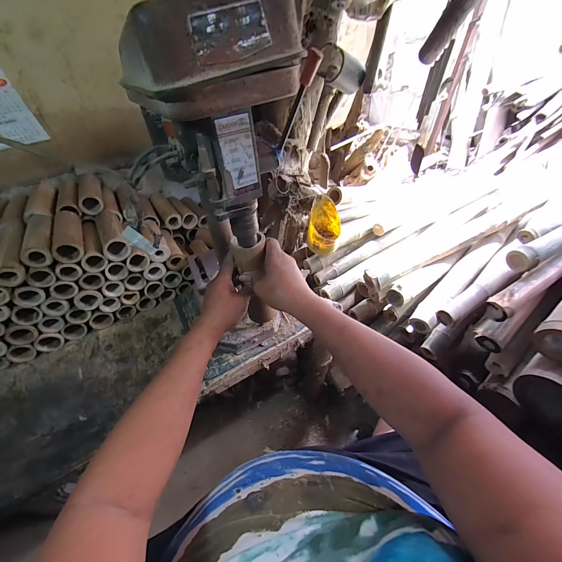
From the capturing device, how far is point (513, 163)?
1.451 m

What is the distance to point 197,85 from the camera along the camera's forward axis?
237 millimetres

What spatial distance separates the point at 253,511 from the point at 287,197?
2.060 feet

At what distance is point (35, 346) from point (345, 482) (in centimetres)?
77.9

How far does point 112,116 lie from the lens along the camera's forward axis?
2.497ft

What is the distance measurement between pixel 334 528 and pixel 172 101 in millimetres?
443

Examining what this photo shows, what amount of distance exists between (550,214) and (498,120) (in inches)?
45.25

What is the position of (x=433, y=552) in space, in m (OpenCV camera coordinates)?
(0.127, 0.227, 0.229)

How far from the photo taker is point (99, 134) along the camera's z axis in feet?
2.629

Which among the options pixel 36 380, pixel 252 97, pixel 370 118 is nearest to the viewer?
pixel 252 97

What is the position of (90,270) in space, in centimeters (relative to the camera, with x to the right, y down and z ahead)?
(-45.4, -2.5, 65.4)

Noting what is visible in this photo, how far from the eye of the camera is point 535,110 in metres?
1.441

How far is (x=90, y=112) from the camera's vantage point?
2.409 feet

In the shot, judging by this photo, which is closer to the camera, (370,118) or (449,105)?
(449,105)

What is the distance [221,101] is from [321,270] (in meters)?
0.729

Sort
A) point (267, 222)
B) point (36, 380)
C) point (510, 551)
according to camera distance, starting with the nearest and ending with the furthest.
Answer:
point (510, 551)
point (36, 380)
point (267, 222)

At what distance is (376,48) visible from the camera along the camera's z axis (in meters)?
0.636

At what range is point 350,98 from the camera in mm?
1167

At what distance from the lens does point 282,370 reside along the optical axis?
3.238ft

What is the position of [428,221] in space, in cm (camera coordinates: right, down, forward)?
(65.0, -26.1, 120.5)

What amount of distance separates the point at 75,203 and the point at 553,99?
214.0 centimetres

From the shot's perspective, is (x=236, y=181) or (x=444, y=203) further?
(x=444, y=203)
